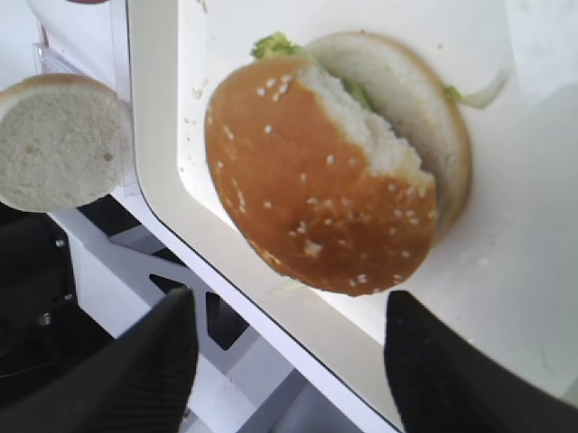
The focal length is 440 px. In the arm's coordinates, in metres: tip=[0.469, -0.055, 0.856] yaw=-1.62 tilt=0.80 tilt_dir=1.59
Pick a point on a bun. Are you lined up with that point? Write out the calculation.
Bun: at (328, 194)
Where the gripper would land if it went straight down: (370, 272)
Error right in the image ≈ -0.010 m
Error up in the image ≈ 0.028 m
Image right, in the arm's axes = (cos(yaw), sin(yaw)) = (cos(-1.62), sin(-1.62)) = (-0.049, -0.999)
Image up, in the arm's axes = (-sin(yaw), cos(yaw)) = (0.999, -0.049)
Move = error right × image right + error up × image up = -0.010 × (-0.049, -0.999) + 0.028 × (0.999, -0.049) = (0.028, 0.009) m
Target = tip + move = (0.469, -0.055) + (0.028, 0.009) = (0.497, -0.046) m
Length of the move = √(0.028² + 0.009²) = 0.029 m
Lined up (within 0.02 m)? 0.029 ≥ 0.02, so no
